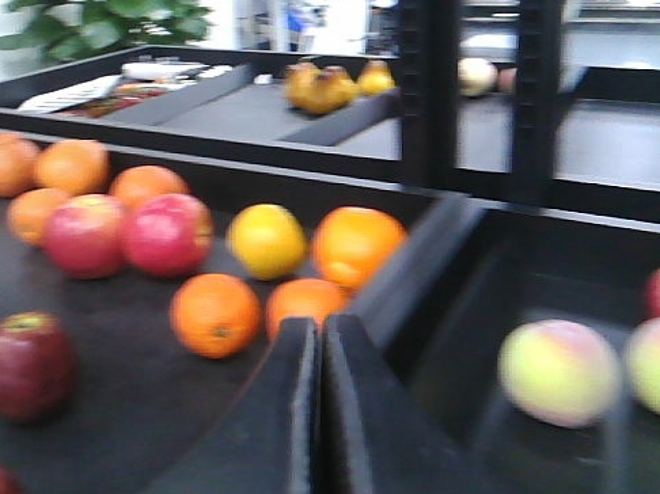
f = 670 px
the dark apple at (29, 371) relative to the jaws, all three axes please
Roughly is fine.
8 in left, 9 in down, 13 in forward
